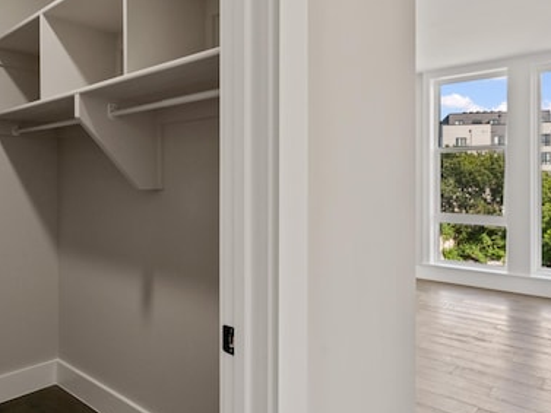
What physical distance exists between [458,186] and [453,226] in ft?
1.63

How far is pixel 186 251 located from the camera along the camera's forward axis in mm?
1886

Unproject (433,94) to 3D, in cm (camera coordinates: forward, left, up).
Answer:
(559, -193, 139)

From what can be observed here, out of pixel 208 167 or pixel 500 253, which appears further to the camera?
pixel 500 253

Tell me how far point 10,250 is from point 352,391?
2.13 metres

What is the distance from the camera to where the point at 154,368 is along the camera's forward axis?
2.05m

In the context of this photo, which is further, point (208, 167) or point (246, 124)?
point (208, 167)

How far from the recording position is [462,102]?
5.43 meters

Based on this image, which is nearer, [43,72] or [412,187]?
[412,187]

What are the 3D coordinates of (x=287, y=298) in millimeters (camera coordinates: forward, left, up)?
(842, -20, -165)

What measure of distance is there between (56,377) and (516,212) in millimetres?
4547

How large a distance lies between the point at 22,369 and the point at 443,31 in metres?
4.00

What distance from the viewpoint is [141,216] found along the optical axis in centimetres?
210

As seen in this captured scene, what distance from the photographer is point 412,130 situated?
4.31ft

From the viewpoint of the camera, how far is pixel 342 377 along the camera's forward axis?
102 cm

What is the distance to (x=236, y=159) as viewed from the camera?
34.0 inches

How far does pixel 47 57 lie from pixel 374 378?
1.84 meters

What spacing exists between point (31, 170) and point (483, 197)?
4.61 meters

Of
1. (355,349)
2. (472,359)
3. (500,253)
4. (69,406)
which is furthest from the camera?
(500,253)

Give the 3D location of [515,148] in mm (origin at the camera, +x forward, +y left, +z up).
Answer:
(4937, -2564, 635)

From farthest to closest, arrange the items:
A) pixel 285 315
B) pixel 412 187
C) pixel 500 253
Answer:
1. pixel 500 253
2. pixel 412 187
3. pixel 285 315

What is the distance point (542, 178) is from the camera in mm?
4843

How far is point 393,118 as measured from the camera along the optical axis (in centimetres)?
121
